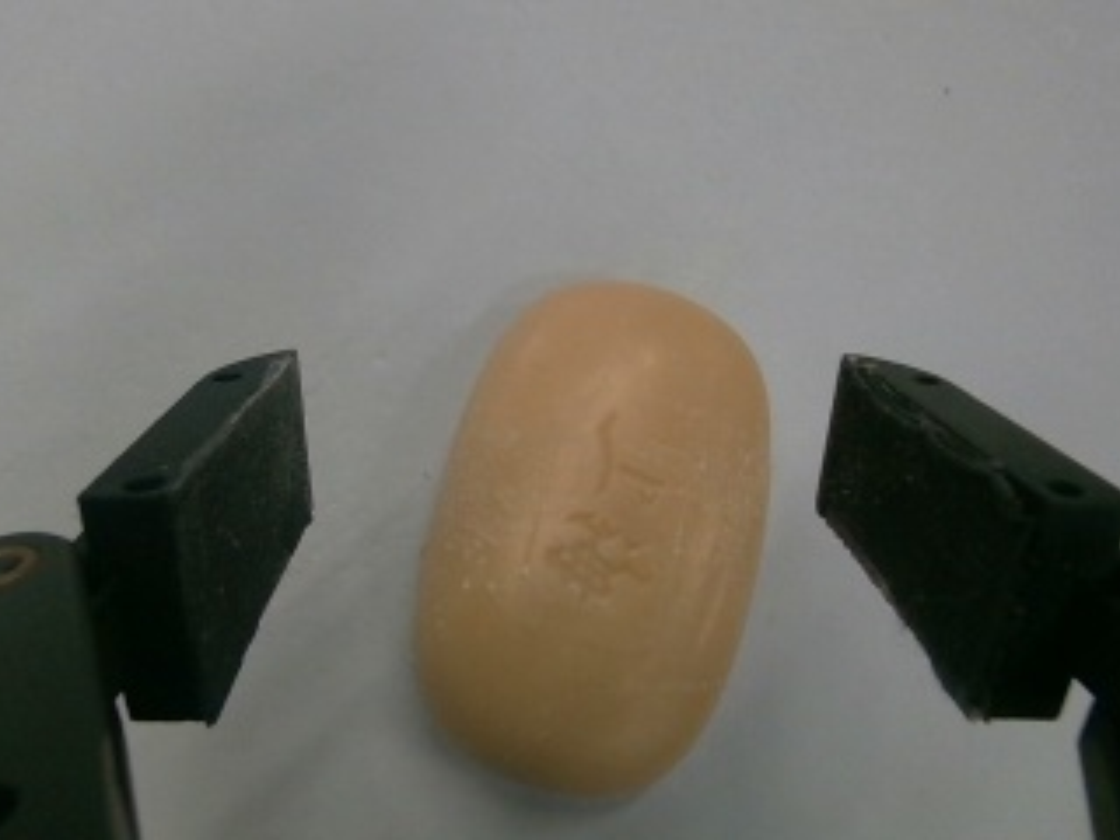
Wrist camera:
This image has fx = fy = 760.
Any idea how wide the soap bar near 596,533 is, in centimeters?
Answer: The real width of the soap bar near 596,533 is roughly 5.8 cm.
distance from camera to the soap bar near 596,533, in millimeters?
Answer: The distance between the lens and the soap bar near 596,533 is 126 mm.
